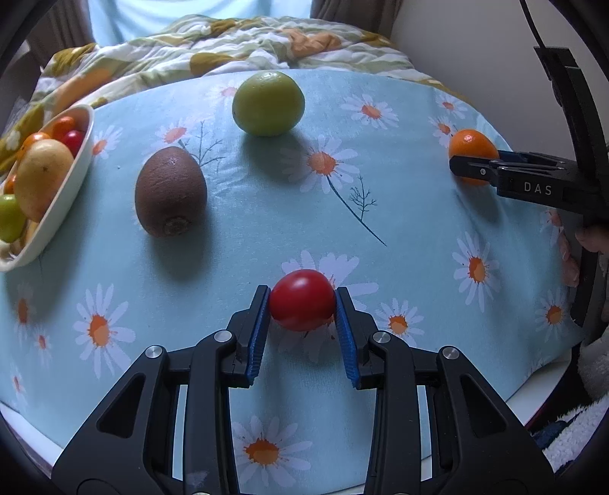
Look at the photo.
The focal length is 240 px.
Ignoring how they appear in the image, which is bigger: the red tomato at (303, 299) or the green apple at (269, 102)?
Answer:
The green apple
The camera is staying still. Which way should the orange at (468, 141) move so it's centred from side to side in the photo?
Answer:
Left
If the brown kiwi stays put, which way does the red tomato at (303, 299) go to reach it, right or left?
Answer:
Left
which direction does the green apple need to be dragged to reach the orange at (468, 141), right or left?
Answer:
Right
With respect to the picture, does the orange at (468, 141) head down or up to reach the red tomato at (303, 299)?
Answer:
Down
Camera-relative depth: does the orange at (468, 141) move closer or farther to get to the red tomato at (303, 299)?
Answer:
Closer
